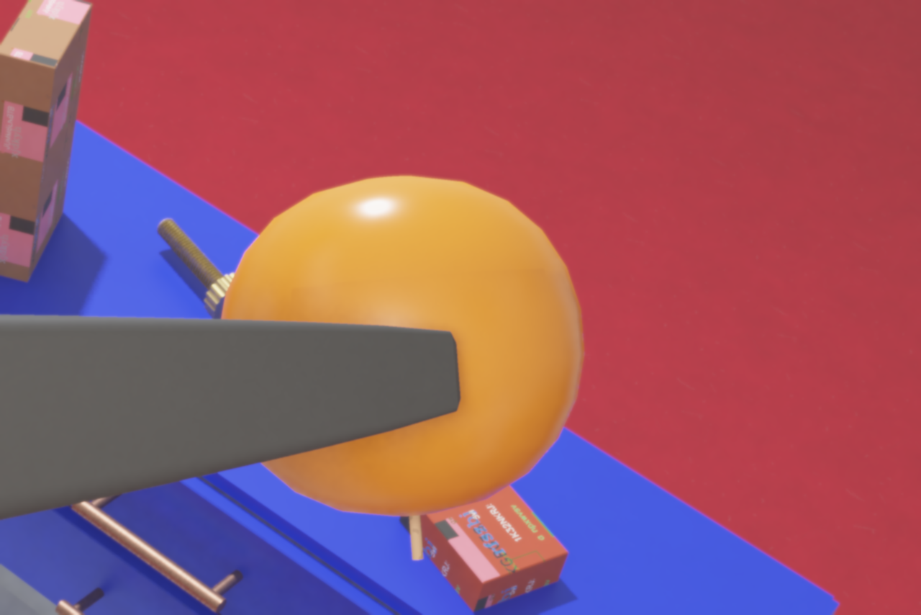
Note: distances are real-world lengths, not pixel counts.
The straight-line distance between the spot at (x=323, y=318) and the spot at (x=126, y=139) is 2.12m.
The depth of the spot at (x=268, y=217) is 2.39m.
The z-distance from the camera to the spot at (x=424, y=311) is 0.38m.
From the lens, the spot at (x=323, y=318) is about 0.38m away.
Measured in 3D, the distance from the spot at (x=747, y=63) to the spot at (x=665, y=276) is 0.67m.
